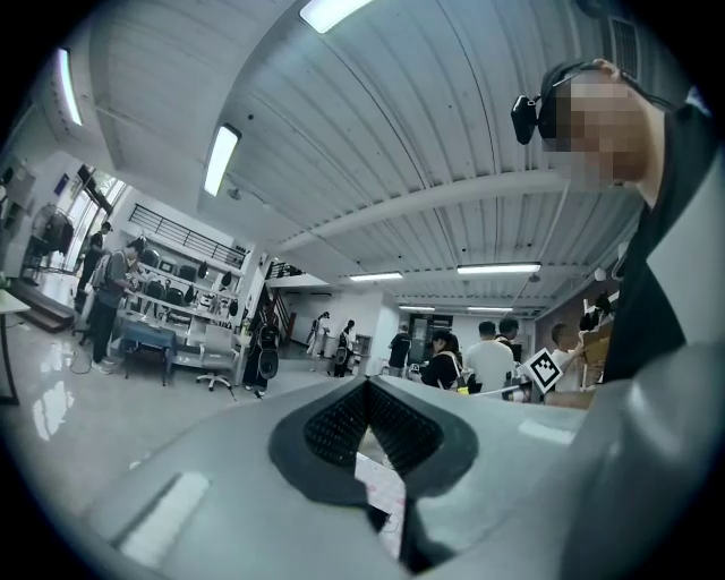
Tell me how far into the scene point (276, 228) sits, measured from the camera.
285 cm.
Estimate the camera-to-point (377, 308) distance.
Around 458 cm.
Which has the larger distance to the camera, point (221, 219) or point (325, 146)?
Point (221, 219).
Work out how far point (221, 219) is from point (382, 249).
Estimated: 307 cm.
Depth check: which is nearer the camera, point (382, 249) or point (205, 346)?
Closer: point (205, 346)
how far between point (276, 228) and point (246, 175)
Somewhere around 121 cm.
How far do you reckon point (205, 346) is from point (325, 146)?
Roughly 295 cm.
